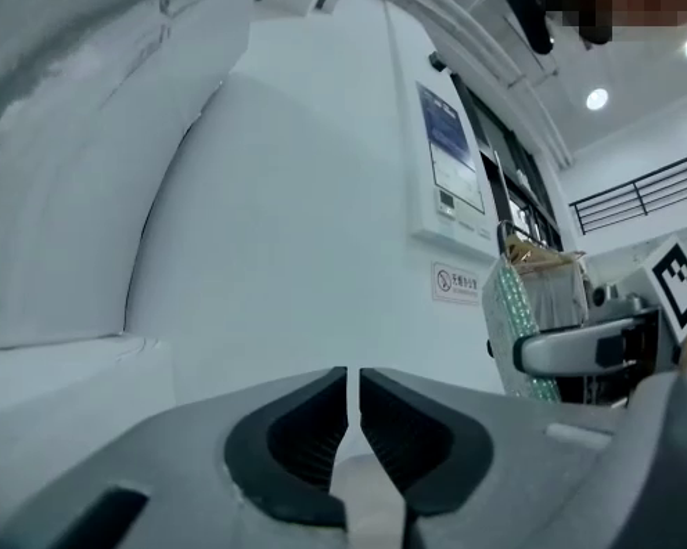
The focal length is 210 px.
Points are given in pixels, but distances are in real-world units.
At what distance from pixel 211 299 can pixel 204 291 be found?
0.02 meters

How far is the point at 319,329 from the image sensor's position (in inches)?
15.51

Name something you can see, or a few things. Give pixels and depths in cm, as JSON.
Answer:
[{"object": "scrubber", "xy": [511, 331], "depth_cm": 11.6}]

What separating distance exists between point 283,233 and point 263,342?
0.21 meters

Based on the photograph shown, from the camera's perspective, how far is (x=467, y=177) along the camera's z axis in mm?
714

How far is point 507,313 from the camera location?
12.1cm

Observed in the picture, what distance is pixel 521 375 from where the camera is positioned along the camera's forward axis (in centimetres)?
10.0

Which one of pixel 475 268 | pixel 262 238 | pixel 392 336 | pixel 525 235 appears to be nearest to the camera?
pixel 262 238

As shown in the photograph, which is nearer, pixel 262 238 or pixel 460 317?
pixel 262 238

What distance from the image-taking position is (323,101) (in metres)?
0.51

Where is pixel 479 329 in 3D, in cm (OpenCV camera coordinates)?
(45.3, 19.0, 61.0)

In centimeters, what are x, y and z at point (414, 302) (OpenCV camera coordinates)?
(18.2, 7.2, 51.7)

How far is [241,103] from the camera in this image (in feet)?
1.30

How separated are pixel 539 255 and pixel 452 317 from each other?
2.099ft

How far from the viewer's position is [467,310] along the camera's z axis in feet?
1.99

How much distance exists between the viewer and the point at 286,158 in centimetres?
42.9

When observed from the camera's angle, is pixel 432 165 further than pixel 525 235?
No

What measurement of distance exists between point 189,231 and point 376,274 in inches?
15.31
